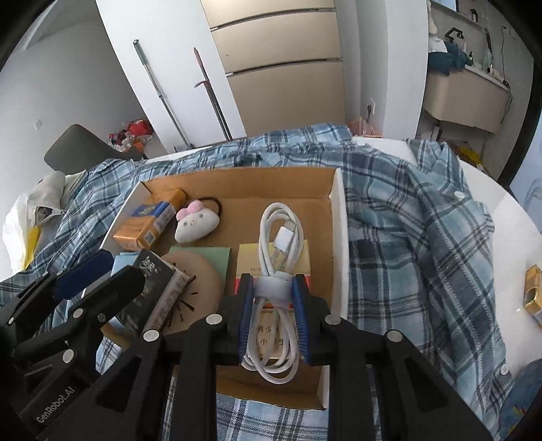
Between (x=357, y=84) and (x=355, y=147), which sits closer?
(x=355, y=147)

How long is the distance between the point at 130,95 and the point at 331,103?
3.102 metres

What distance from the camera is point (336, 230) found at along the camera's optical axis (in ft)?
0.521

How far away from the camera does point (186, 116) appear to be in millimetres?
1393

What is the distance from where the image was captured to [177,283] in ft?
0.439

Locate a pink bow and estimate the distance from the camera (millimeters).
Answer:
(196, 206), 194 millimeters

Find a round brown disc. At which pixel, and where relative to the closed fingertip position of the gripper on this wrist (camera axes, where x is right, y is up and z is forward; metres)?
(200, 288), offset (-0.054, -0.011, 0.017)

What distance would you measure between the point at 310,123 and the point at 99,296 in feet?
3.464

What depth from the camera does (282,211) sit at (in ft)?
0.475

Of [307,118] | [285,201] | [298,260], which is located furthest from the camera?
[307,118]

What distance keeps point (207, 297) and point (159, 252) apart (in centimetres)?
9.6

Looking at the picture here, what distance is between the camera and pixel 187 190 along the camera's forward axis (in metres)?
0.227

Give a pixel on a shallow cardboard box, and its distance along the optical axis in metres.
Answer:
(338, 217), 0.150 metres

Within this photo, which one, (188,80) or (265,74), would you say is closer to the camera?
(265,74)

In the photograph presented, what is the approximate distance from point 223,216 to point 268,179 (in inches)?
2.40

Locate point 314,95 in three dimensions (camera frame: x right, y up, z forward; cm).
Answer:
(20.0, 59.7, 80.1)

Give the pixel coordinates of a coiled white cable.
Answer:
(279, 244)

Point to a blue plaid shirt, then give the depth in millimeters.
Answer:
(413, 217), 144 millimeters

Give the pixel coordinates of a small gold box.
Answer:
[533, 291]

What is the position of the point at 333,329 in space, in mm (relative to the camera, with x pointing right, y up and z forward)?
(25, -41, 73)

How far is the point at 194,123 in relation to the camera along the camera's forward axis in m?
1.452

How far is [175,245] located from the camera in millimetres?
201

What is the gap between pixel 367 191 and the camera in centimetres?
19.0
